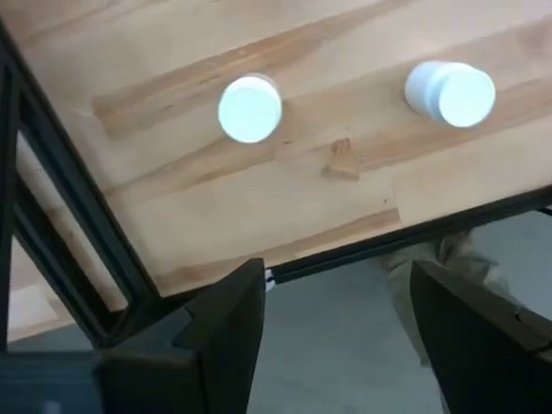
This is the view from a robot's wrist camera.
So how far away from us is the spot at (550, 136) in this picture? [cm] 31.8 cm
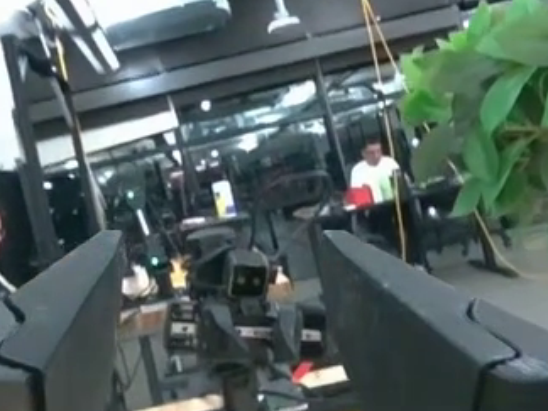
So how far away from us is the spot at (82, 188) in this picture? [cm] 407.9 cm
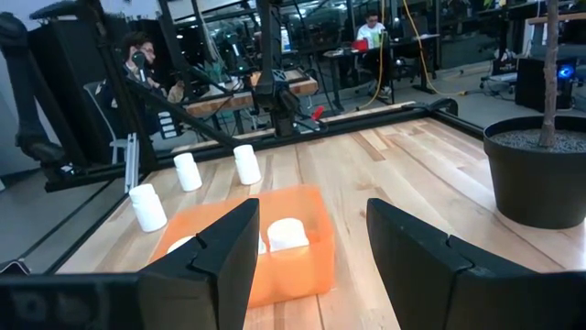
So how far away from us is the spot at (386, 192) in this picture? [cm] 45.4 cm
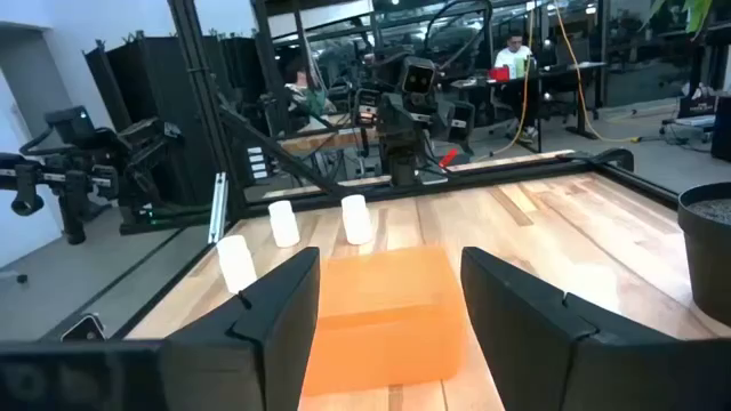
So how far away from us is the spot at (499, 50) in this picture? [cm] 363.7 cm
